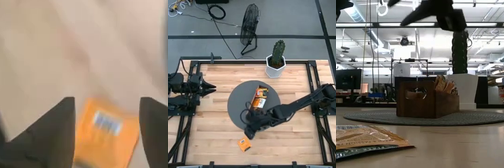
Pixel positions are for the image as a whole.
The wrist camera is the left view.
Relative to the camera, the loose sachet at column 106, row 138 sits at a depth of 27 centimeters.
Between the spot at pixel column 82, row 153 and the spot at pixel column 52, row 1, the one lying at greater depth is the spot at pixel column 52, row 1.
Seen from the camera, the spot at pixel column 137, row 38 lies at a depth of 26 centimeters.
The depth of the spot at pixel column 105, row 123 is 27 centimeters.
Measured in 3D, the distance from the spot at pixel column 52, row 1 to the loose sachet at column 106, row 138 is 18 centimeters.
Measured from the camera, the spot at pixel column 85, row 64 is 29 centimeters away.
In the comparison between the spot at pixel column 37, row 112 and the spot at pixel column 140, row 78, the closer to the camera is the spot at pixel column 140, row 78.
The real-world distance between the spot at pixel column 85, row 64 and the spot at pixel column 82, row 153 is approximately 10 centimeters.
